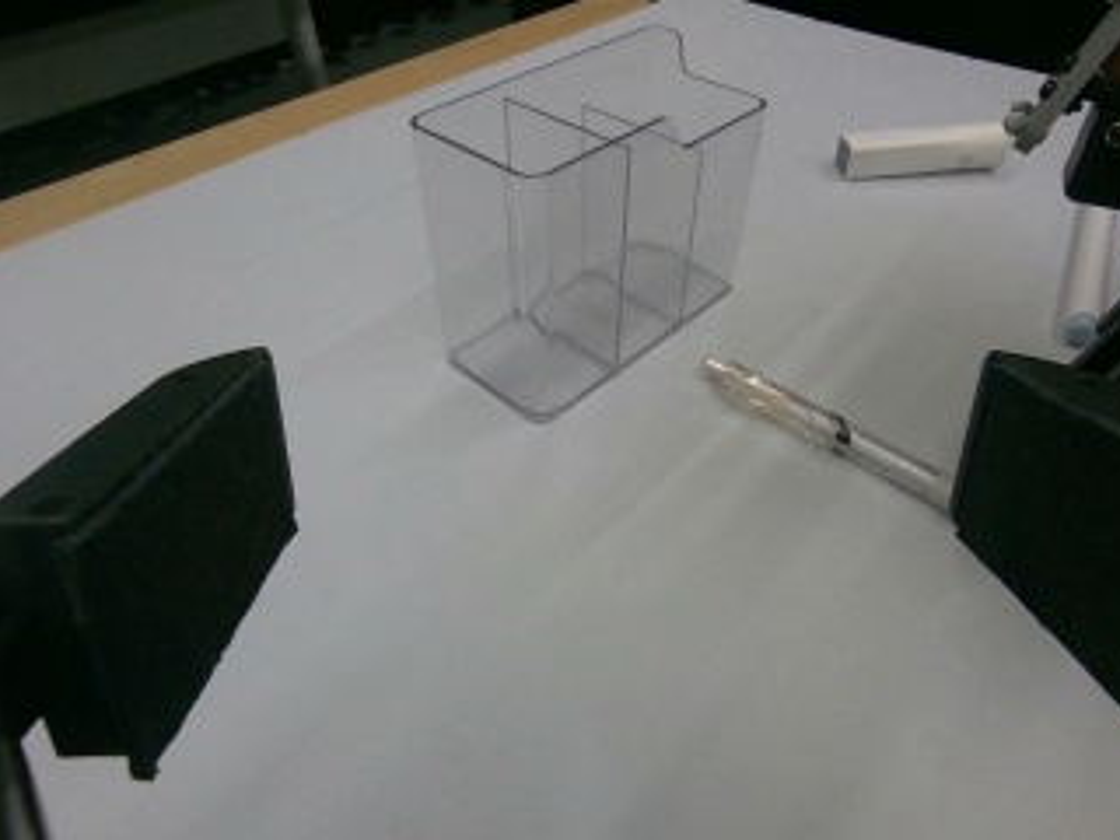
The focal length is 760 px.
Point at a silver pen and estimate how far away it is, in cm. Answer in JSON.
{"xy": [754, 393], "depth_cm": 29.1}
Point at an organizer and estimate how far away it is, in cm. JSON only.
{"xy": [586, 166], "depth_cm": 23.2}
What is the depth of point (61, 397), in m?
0.305
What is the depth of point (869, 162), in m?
0.414
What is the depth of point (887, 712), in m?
0.210
